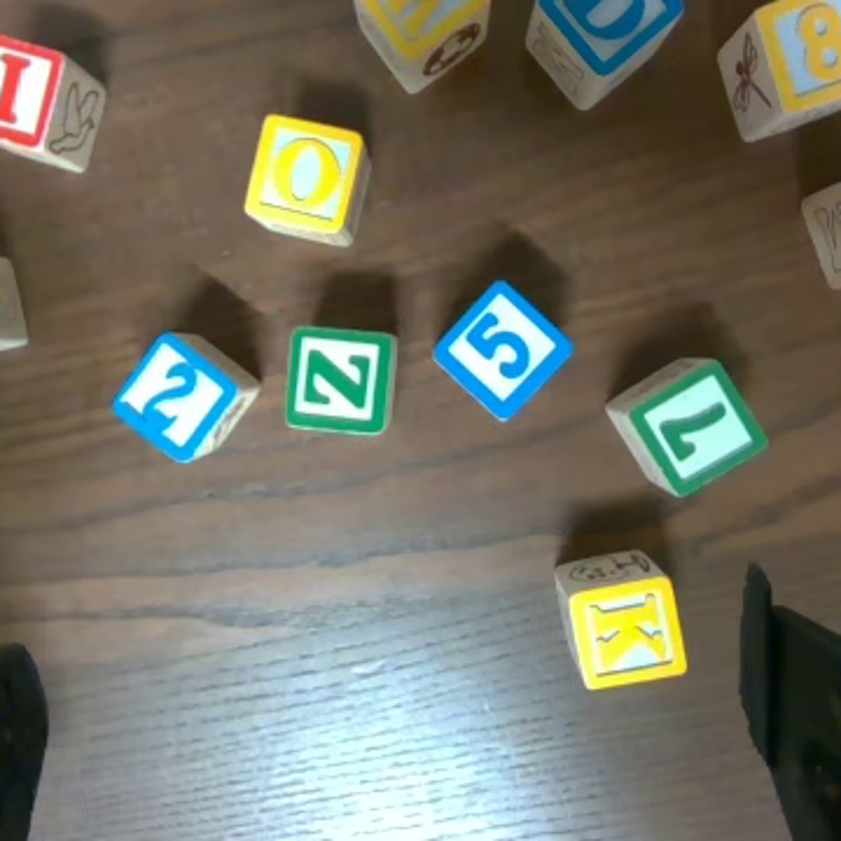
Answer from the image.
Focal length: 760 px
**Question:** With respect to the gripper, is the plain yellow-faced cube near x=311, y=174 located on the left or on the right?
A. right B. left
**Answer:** B. left

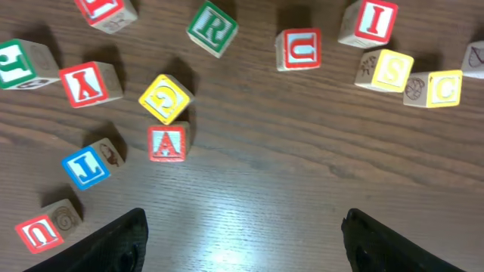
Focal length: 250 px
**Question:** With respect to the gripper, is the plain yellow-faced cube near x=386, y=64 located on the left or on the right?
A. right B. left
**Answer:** A. right

